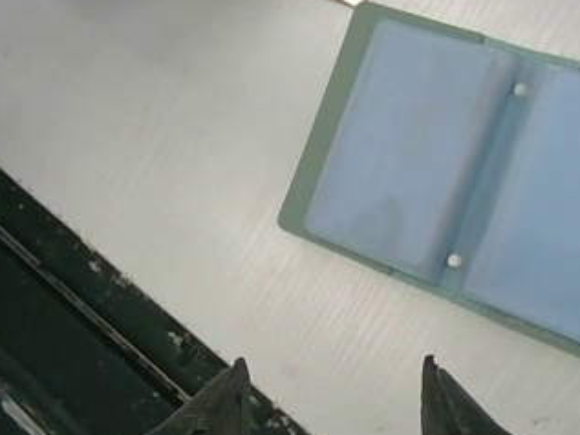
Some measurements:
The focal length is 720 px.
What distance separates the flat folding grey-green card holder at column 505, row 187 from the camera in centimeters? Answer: 27.4
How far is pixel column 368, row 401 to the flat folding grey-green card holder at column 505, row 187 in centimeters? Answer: 10.8
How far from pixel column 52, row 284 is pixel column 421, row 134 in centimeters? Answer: 21.6
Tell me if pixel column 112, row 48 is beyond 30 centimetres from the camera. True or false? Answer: true
